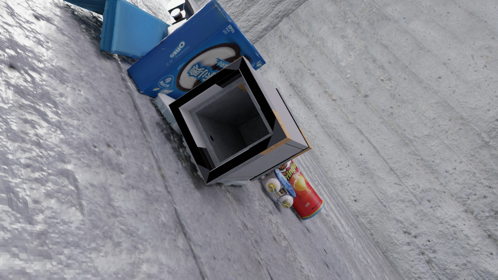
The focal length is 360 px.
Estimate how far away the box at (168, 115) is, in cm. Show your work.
Endpoints: (157, 93), (240, 185)
Actual span ≈ 23.6 cm
Span in the image = √((240 - 157)² + (185 - 93)²) = 124 px
Depth = focal length × actual span / span in the image = 360 × 23.6 / 124 = 68.5 cm
